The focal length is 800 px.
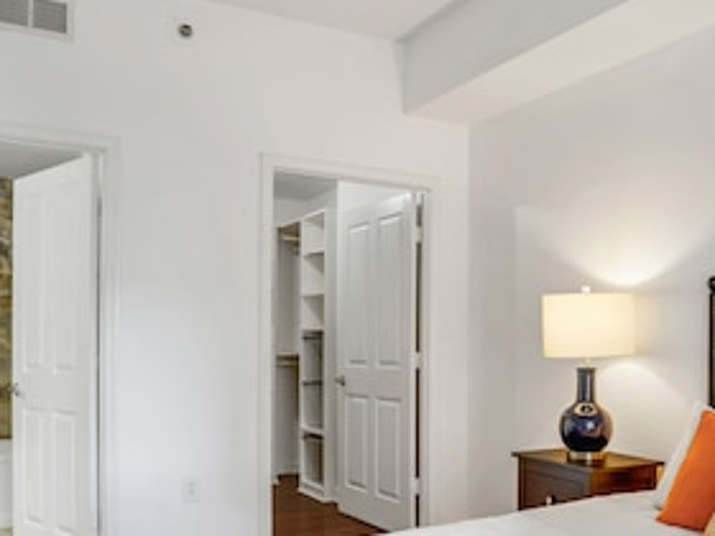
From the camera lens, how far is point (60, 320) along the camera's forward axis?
14.1 ft

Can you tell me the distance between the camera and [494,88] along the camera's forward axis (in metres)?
4.11

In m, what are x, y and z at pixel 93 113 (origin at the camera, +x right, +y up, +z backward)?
(-1.19, 0.69, -4.00)

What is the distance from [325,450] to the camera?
5.92 metres

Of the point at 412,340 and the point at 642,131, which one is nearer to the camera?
the point at 642,131

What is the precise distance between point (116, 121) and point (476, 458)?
262 centimetres

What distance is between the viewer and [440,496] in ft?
15.2

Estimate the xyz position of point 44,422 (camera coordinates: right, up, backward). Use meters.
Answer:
(-1.60, -0.82, -4.36)

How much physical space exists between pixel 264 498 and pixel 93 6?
2.50 m

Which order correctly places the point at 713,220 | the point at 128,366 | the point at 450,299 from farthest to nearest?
1. the point at 450,299
2. the point at 128,366
3. the point at 713,220

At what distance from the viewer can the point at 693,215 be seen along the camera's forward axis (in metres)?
3.22

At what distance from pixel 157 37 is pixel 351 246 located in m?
2.00

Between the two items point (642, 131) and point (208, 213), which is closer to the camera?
point (642, 131)

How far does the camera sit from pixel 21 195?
4773 mm

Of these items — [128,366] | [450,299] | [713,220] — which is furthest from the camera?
[450,299]

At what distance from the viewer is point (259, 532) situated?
416cm

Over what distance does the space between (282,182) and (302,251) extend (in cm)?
68

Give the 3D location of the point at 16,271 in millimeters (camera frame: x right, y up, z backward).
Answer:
(-1863, -46, -4782)

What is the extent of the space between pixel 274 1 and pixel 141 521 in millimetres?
2622

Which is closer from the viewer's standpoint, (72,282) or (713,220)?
(713,220)

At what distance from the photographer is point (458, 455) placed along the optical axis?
184 inches

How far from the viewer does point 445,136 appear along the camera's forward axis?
4829mm

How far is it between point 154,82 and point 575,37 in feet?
6.64
